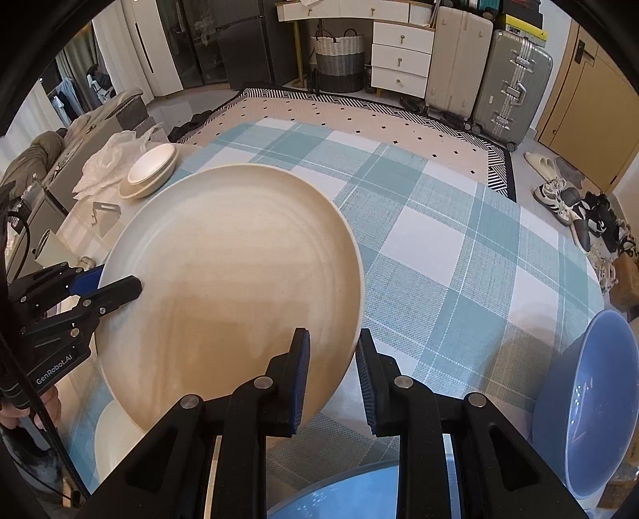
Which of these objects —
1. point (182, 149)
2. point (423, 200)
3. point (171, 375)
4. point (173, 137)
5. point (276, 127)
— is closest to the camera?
point (171, 375)

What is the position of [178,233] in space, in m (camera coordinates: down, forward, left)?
(-0.036, 0.172, 0.126)

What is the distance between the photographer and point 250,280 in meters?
0.168

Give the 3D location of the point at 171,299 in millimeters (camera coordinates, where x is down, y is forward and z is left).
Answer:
(18, 165, 127)

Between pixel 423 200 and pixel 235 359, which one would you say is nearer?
pixel 235 359

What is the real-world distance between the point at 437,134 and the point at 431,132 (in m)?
0.039

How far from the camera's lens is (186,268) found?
17.1cm

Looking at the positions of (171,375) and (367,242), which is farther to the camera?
(367,242)

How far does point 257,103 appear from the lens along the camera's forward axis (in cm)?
147.1

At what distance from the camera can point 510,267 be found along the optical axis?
0.241 metres

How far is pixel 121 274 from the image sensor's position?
0.147 meters

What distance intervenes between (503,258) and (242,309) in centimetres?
29.0

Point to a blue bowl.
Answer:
(591, 399)

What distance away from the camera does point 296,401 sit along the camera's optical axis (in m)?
0.072

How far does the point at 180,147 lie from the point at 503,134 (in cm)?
173.7

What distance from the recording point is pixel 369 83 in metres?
1.385

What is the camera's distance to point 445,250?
254 millimetres

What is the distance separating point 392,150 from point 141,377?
16.33 inches
